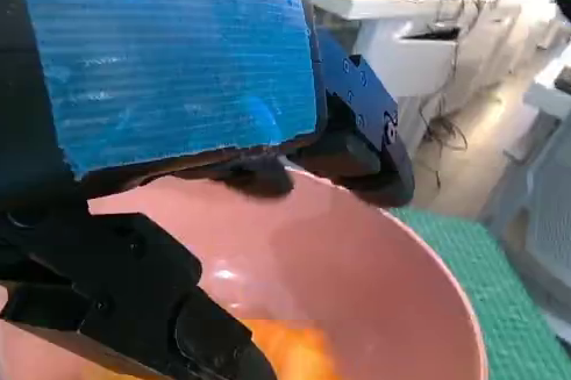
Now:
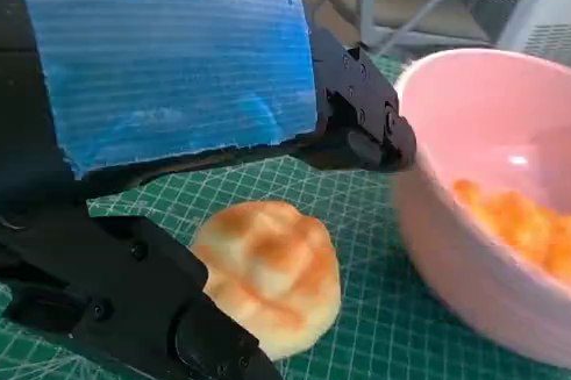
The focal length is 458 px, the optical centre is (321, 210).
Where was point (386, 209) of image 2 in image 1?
hidden
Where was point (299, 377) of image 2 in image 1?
out of view
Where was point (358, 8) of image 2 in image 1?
hidden
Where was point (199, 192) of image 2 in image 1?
out of view
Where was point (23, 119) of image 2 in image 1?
on the gripper
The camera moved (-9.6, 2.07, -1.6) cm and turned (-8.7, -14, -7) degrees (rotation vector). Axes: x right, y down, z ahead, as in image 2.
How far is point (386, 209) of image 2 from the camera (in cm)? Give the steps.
In image 1: hidden, so can't triangulate
Depth by eye ≈ 29.6 cm
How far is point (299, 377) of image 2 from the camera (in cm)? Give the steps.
In image 1: out of view, so can't triangulate
Depth by eye ≈ 20.9 cm
